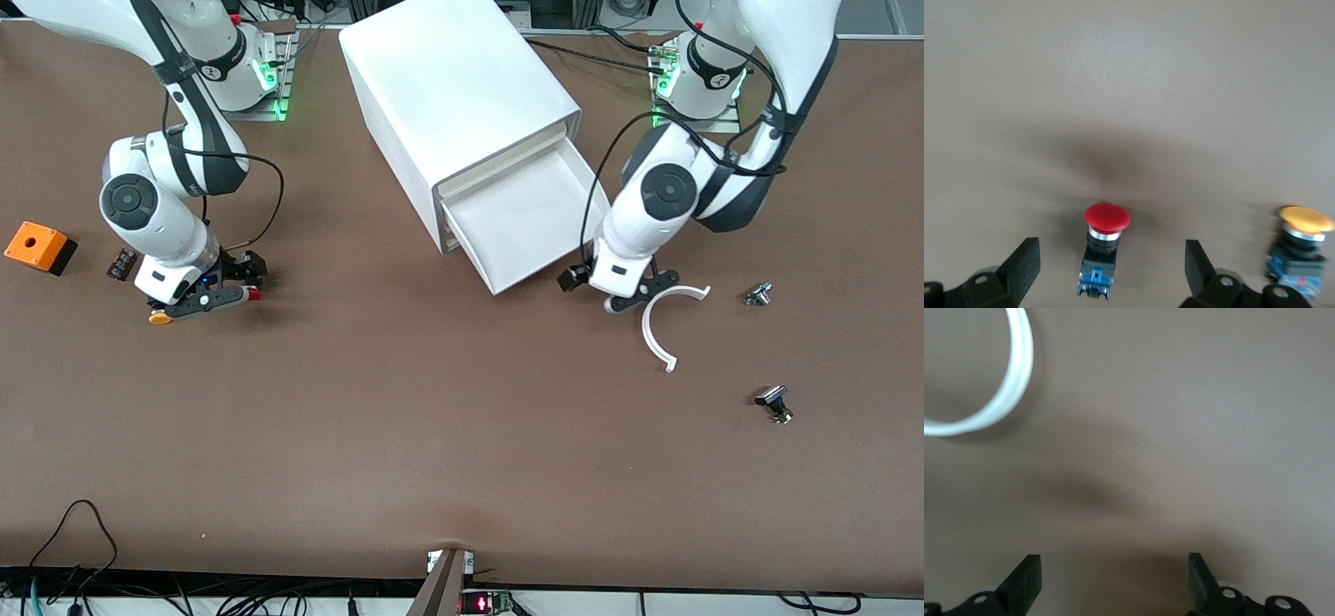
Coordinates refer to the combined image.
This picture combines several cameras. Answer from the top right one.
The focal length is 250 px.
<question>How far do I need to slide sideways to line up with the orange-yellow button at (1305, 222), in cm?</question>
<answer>right: 16.4cm</answer>
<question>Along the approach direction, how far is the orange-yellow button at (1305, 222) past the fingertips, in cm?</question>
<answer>approx. 4.9cm</answer>
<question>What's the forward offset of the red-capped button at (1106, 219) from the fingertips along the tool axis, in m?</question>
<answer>approx. 0.043m</answer>
